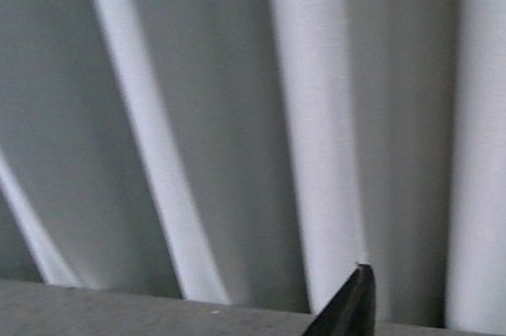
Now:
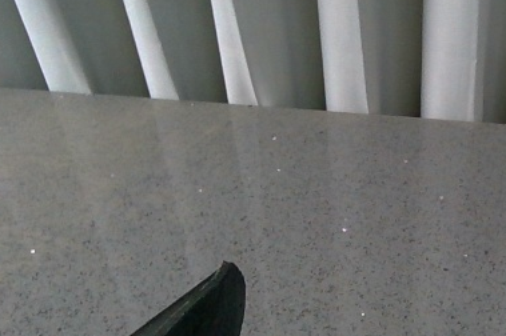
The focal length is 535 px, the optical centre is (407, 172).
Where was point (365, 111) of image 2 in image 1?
[226, 301]
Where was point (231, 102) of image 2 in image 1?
[49, 280]
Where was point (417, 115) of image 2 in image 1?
[304, 299]
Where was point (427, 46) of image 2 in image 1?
[301, 226]
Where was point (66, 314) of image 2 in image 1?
out of view
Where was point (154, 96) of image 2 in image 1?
out of view
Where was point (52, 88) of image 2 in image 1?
out of view
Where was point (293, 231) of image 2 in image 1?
out of view
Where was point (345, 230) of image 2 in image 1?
out of view
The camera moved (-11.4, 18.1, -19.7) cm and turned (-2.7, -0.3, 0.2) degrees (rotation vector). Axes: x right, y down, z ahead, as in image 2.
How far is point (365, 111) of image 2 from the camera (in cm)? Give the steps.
In image 1: (226, 301)
Lens distortion: small
Without the rotation = (226, 301) rotated by (2.7, 0.3, -0.2) degrees = (231, 275)
Disparity in y = 275 - 111 = 164 px
Pixels from centre = 275 - 172 = 103 px
Depth = (focal length * move down - pixels from centre * move ahead) / disparity = (535 * 18.1 - 103 * (-19.7)) / 164 = (9683.5 - (-2029.1)) / 164 = 11712.6 / 164 = 71.4 cm
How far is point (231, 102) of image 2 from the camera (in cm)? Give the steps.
In image 1: (49, 280)
Lens distortion: small
Without the rotation = (49, 280) rotated by (2.7, 0.3, -0.2) degrees = (56, 255)
Disparity in x = 56 - 231 = -175 px
Pixels from centre = 56 - 407 = -351 px
Depth = (focal length * move right - pixels from centre * move ahead) / disparity = (535 * (-11.4) - (-351) * (-19.7)) / (-175) = (-6099 - 6914.7) / (-175) = -13013.7 / (-175) = 74.4 cm
